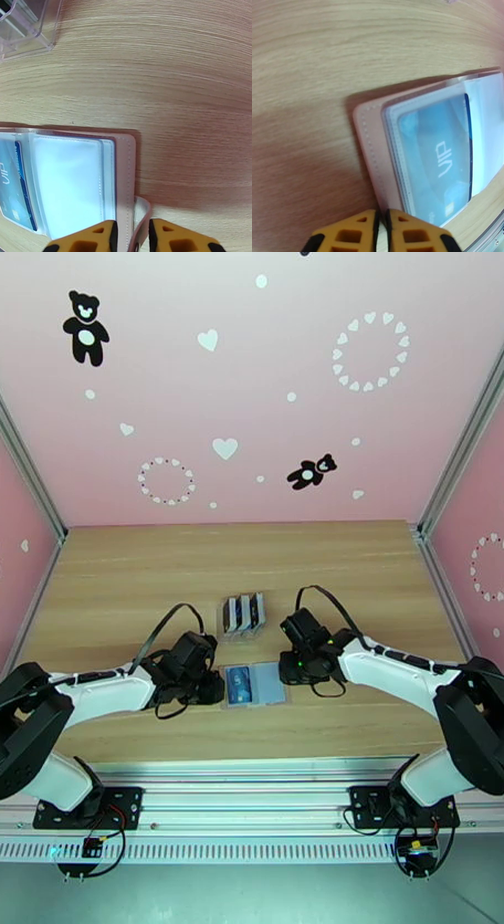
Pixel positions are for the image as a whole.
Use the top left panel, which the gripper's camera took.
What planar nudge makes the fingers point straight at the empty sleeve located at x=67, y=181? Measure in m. Left 0.047 meters, then up 0.000 meters
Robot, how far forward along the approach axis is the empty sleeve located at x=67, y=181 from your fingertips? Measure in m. 0.036 meters
